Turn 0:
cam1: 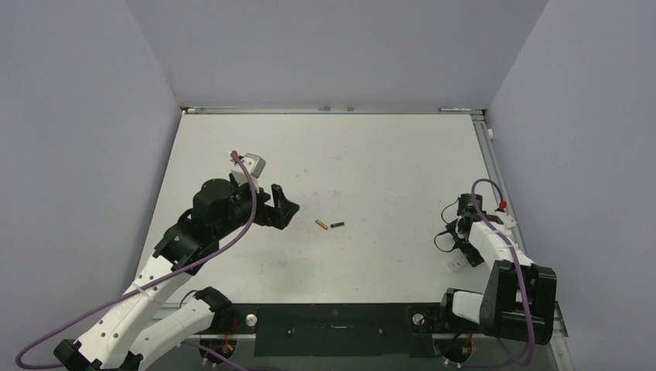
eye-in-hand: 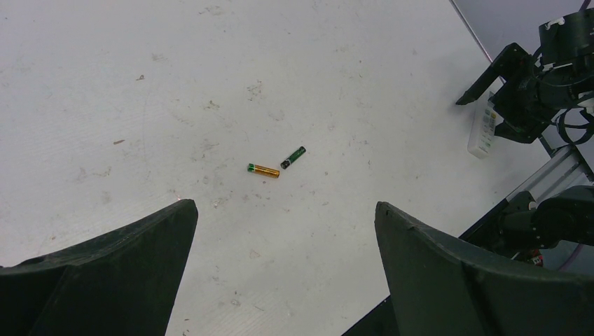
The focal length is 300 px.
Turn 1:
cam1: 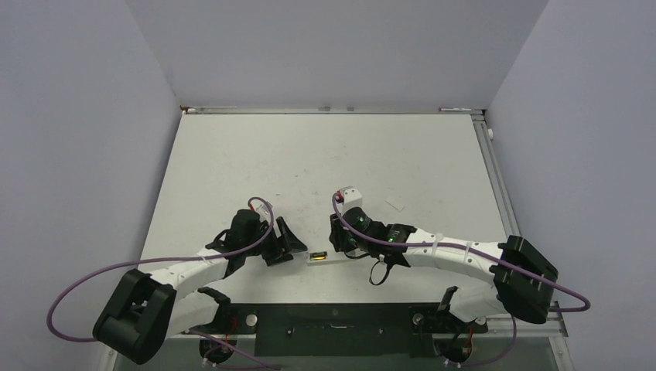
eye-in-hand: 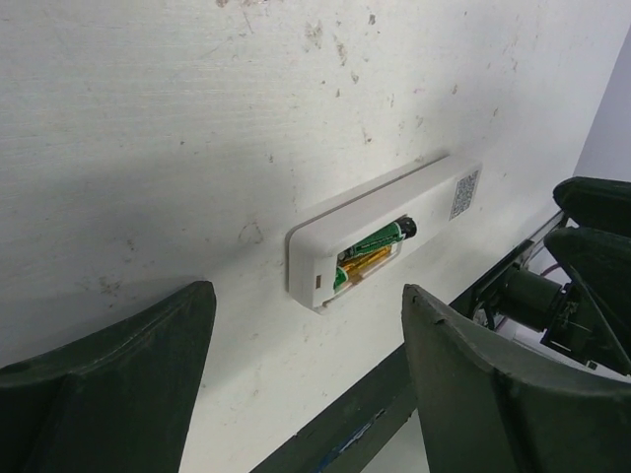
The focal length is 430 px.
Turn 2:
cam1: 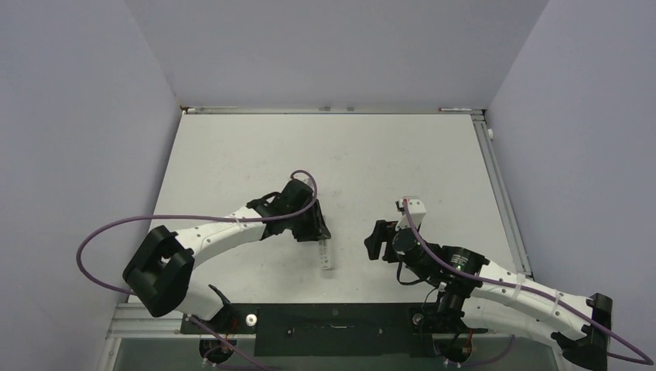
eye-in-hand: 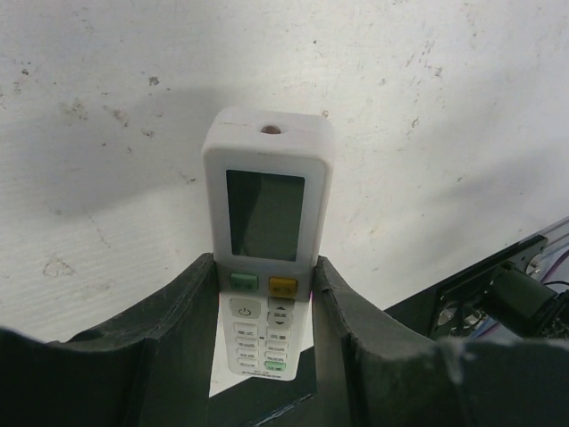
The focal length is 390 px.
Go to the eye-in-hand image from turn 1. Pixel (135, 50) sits 4.1 inches from the camera.
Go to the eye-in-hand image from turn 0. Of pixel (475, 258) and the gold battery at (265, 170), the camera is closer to pixel (475, 258).
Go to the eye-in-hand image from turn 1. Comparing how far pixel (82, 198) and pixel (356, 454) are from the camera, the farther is pixel (356, 454).
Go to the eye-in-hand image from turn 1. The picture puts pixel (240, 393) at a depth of 7.6 inches.
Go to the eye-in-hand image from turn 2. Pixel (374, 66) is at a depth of 8.6 inches.
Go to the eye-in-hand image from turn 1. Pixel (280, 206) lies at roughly 6.6 inches from the camera.
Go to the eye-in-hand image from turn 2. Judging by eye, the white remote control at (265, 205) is 4.3 inches from the camera.
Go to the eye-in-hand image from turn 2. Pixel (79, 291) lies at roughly 7.3 inches from the camera.
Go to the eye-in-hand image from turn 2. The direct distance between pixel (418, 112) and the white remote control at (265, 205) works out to 7.2 inches.
